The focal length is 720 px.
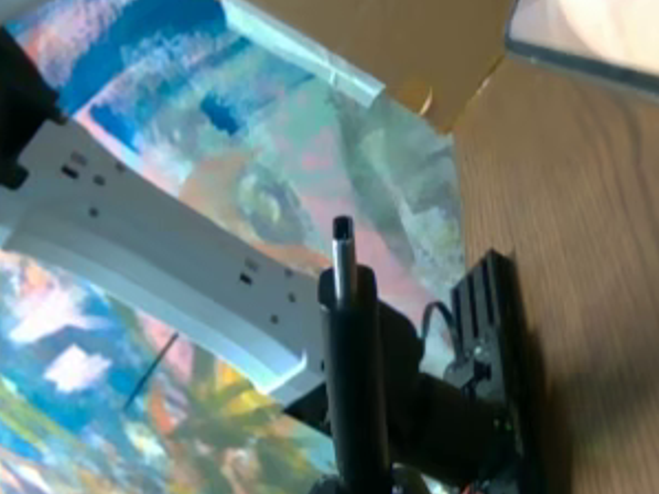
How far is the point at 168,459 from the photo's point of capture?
1467 mm

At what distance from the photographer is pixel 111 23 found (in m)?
0.957

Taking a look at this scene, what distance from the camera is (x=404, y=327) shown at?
0.445m

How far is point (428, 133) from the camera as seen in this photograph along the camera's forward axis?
989 mm

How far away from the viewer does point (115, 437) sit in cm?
144.2

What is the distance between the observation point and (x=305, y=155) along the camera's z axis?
40.75 inches

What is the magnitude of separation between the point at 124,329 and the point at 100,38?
0.525 m

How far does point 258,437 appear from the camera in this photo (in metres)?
1.403

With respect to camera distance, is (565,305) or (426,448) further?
(565,305)

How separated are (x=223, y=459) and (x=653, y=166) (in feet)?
3.789

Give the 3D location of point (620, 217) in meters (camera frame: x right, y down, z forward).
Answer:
(0.211, -0.021, 0.513)

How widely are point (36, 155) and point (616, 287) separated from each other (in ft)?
1.201

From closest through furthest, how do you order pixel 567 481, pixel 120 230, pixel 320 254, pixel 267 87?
1. pixel 120 230
2. pixel 567 481
3. pixel 267 87
4. pixel 320 254

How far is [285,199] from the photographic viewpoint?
42.48 inches

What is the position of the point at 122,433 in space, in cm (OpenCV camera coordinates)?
(-41.6, 37.6, 143.6)

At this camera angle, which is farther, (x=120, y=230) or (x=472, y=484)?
(x=472, y=484)

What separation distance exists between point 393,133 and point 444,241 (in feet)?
0.618

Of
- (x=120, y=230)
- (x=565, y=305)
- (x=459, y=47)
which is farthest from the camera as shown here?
(x=459, y=47)

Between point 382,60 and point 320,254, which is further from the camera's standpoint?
point 320,254

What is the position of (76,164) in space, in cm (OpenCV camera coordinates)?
(-12.4, -4.0, 35.5)

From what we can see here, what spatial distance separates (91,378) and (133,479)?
0.982ft

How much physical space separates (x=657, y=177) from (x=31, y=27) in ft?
2.700

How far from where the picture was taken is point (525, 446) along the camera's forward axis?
0.453m
